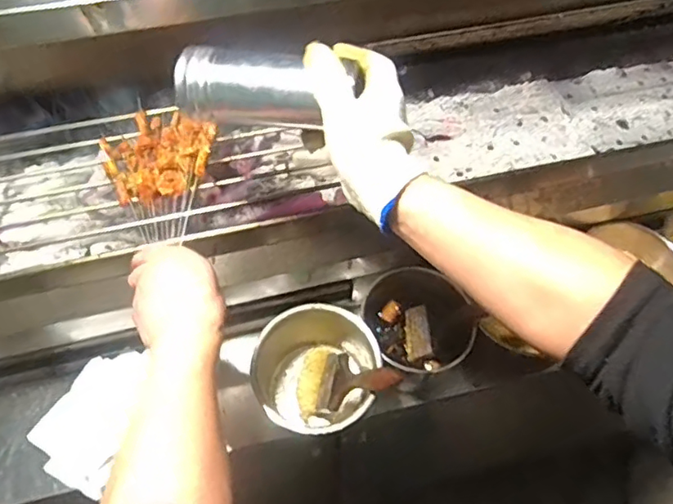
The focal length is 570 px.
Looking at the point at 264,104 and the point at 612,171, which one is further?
the point at 612,171

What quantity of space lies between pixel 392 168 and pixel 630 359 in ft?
0.692

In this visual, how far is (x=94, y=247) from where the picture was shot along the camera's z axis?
0.668 metres

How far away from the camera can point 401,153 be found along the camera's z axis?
451 mm

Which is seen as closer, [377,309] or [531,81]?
[377,309]

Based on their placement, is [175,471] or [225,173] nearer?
[175,471]

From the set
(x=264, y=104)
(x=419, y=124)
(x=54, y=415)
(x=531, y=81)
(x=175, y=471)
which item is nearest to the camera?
(x=175, y=471)

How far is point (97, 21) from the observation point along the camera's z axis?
1.819ft

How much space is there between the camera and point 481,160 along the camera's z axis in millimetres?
774

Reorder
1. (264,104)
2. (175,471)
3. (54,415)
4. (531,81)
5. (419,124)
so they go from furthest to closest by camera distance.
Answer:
(531,81), (419,124), (54,415), (264,104), (175,471)

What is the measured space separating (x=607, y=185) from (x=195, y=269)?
522 mm

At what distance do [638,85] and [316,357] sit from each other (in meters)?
0.646

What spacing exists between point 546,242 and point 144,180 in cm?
40.8

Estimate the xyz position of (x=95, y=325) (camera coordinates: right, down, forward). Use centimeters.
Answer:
(-31.4, 9.4, 75.7)

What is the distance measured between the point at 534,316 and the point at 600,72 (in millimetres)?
620

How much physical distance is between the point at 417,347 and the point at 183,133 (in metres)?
0.375

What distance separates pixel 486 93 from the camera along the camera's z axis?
84.3 centimetres

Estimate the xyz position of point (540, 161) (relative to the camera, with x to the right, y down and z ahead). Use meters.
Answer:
(0.282, -0.127, 0.780)

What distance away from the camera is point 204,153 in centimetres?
59.4

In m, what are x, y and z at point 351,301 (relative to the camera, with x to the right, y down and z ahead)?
(0.020, 0.065, 0.773)

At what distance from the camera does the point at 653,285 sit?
0.405 m

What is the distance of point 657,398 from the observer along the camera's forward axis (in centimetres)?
35.0

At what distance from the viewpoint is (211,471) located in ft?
1.298
